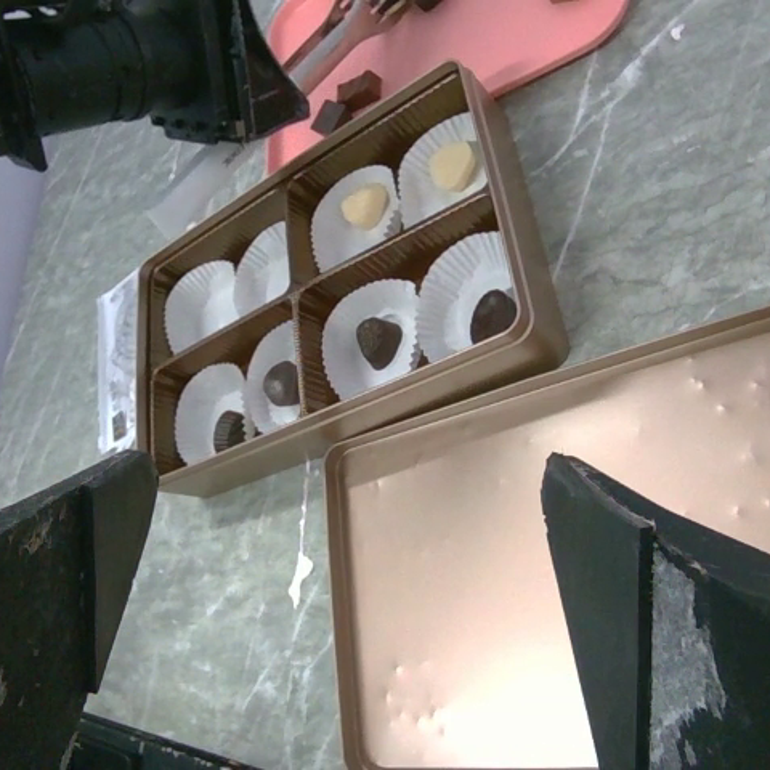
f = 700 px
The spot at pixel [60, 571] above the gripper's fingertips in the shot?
no
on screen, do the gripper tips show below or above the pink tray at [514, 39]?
below
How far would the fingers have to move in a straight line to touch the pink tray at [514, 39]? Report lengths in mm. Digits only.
430
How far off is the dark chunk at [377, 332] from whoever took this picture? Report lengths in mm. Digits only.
472
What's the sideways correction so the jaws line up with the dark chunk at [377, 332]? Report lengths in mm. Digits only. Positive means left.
-7
